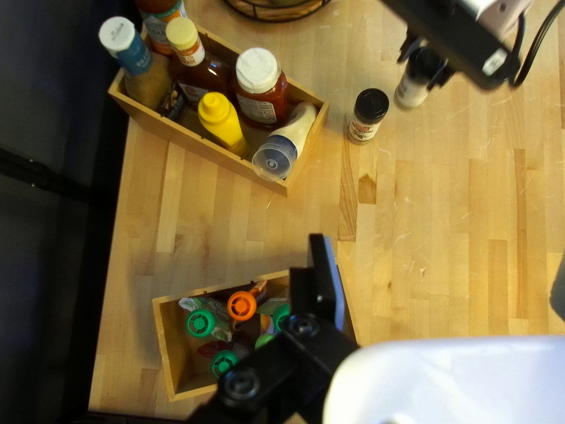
1. How wide is the orange cap from the gripper's point of view?
1. 3.3 centimeters
2. 1.8 centimeters
1
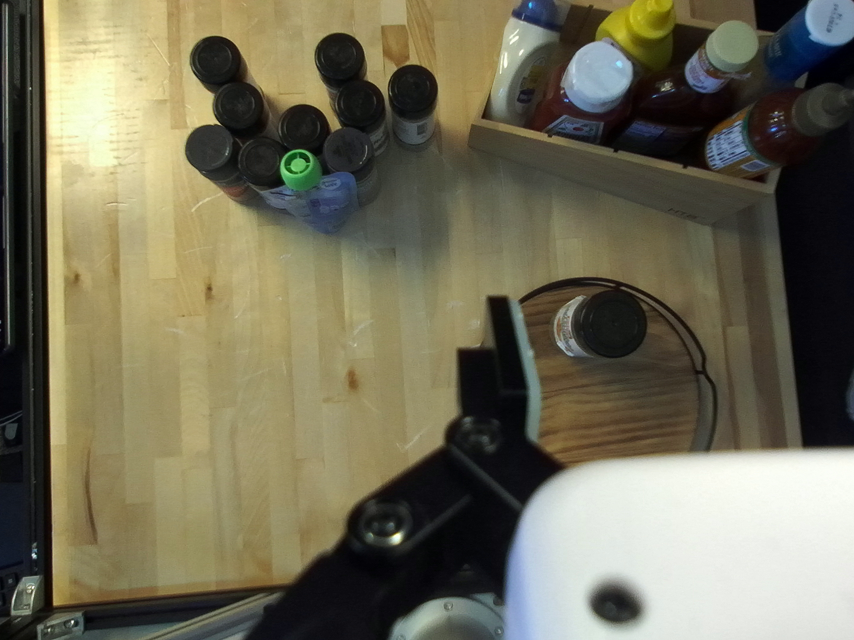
2. How wide is the small black-capped jar near column 340, row 56 from the gripper's point of view?
1. 4.4 centimeters
2. 8.8 centimeters
3. 2.2 centimeters
1
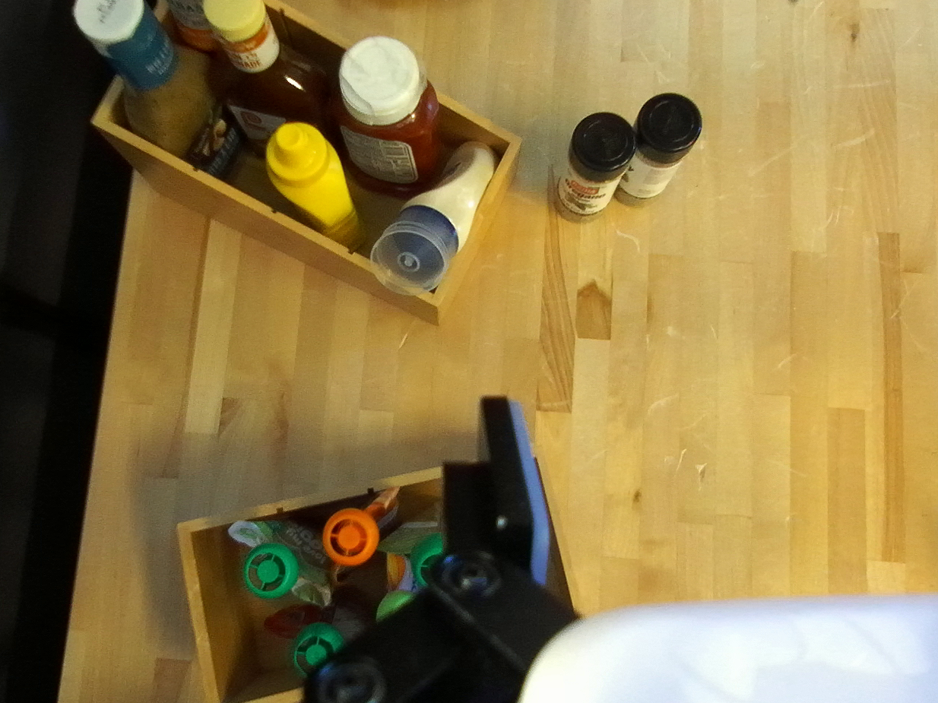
3. How wide is the black-capped spice jar near column 600, row 148 from the gripper's point of view?
1. 4.0 centimeters
2. 2.7 centimeters
3. 5.8 centimeters
1
